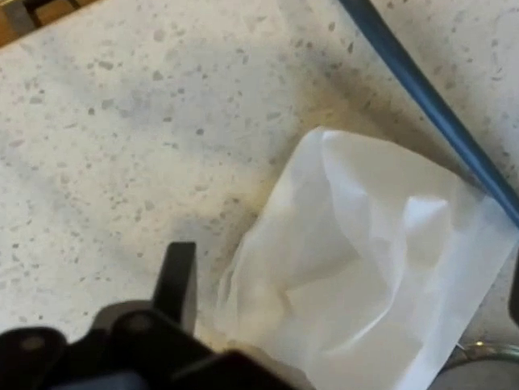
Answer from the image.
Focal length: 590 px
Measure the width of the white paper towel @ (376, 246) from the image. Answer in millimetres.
around 105 mm
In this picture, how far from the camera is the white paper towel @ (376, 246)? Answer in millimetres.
around 233 mm
